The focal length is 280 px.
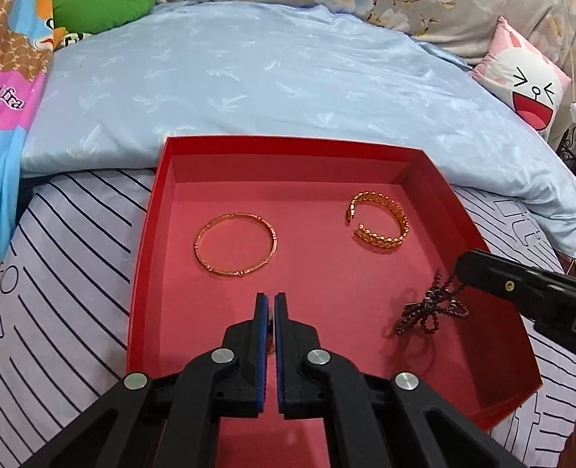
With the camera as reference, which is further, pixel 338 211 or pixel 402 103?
pixel 402 103

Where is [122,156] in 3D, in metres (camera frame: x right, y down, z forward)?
(-0.142, -0.067, 0.208)

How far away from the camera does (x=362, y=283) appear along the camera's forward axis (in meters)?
0.20

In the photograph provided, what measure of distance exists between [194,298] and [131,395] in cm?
11.9

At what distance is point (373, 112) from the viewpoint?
0.31 m

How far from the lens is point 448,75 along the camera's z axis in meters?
0.63

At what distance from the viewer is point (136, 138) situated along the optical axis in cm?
20.9

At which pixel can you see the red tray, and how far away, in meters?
[431,168], 0.241 meters

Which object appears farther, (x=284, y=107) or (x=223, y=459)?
(x=284, y=107)

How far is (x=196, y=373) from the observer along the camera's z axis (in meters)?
0.07

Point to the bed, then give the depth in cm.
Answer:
(55, 250), 16.9 cm

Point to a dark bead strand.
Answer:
[431,310]

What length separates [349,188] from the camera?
0.26 metres

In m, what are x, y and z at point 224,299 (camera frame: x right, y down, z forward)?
(-0.041, 0.043, 0.178)

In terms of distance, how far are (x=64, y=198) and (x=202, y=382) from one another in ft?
0.79

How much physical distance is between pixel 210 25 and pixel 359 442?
69.9 cm

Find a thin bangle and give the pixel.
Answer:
(235, 244)

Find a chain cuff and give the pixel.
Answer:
(378, 222)

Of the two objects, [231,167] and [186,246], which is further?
[231,167]

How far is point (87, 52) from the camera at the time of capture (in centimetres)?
35.0

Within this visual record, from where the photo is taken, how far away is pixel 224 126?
23.9cm

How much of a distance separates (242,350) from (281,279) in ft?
0.36
